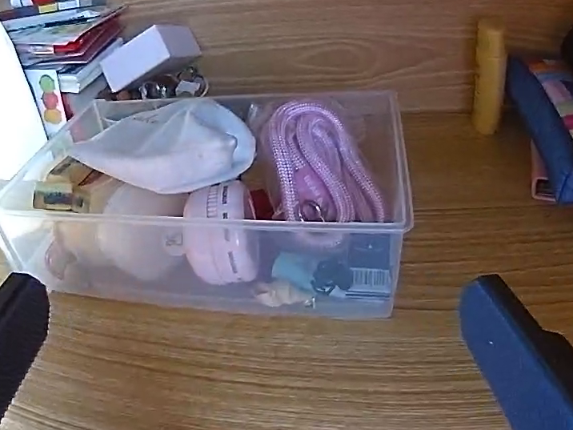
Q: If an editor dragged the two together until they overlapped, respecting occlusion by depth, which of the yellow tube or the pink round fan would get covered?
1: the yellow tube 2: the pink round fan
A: 1
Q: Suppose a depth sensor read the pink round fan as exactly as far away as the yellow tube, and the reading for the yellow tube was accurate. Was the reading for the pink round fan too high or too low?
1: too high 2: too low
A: 1
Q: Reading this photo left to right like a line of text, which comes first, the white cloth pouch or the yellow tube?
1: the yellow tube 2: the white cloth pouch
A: 2
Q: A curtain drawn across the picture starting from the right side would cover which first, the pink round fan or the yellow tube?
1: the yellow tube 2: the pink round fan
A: 1
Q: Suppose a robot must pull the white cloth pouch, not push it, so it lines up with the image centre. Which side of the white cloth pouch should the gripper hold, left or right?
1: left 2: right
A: 2
